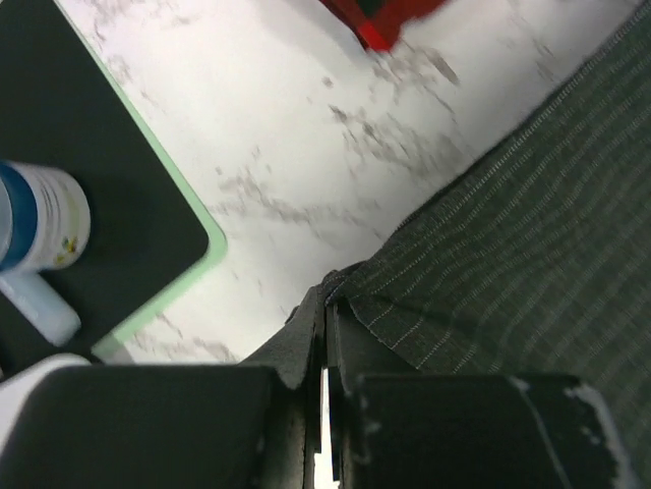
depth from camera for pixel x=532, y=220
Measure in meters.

0.189

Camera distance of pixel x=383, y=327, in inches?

7.2

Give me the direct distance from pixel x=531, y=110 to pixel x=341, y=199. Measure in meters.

0.104

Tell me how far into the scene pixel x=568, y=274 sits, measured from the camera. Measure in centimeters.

19.0

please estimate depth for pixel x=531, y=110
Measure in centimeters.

19.3

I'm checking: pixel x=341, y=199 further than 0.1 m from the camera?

yep

